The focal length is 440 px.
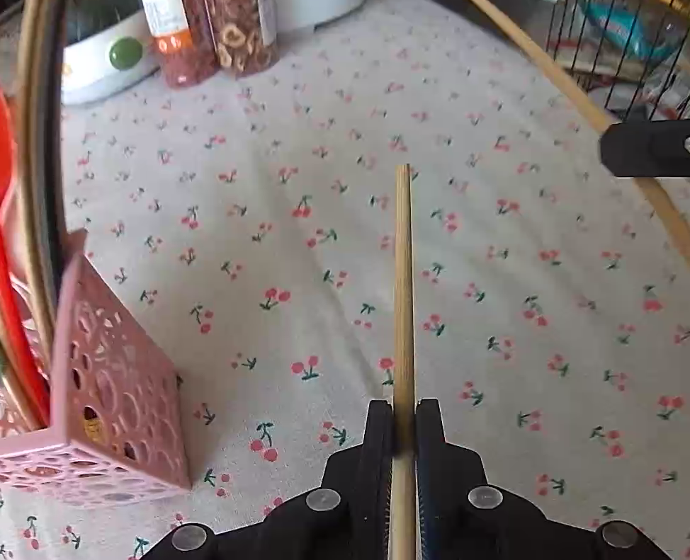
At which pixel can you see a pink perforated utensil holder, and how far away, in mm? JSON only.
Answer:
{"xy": [112, 390], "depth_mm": 133}

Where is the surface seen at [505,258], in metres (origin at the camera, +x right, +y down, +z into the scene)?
(0.089, -0.013, 0.232)

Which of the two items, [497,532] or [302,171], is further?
[302,171]

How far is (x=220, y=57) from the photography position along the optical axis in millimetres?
355

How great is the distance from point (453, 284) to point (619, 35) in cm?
39.9

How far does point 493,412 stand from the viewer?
18.3 cm

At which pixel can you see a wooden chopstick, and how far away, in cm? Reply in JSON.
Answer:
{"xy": [404, 286], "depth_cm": 15.0}

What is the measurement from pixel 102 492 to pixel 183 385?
0.230 feet

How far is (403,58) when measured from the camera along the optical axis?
365 mm

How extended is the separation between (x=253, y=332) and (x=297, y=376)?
34 mm

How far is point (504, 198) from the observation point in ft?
0.848

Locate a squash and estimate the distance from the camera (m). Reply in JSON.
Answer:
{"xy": [102, 9], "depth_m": 0.317}

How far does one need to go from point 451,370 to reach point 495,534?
14.0cm

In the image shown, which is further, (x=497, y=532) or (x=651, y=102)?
(x=651, y=102)

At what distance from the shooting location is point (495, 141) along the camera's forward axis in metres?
0.291

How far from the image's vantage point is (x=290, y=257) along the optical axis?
243 mm

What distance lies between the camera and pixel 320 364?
0.674 feet

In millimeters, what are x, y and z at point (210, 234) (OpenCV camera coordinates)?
(-83, -28, 258)

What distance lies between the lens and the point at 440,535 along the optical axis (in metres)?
0.064

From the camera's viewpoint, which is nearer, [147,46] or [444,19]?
[147,46]
